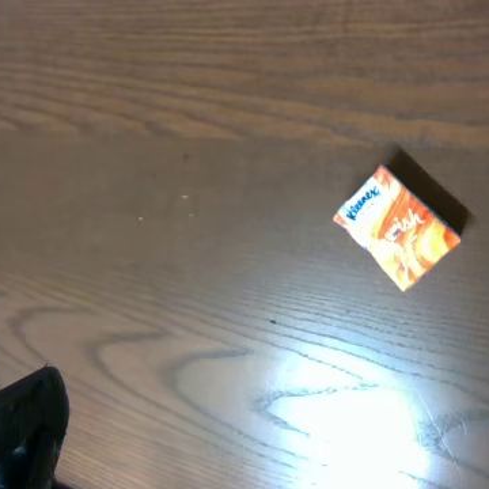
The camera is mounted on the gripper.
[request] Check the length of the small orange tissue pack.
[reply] Looks like 6.8 cm.
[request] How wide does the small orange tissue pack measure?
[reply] Just about 4.7 cm.
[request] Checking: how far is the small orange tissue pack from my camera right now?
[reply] It's 29.5 cm away.
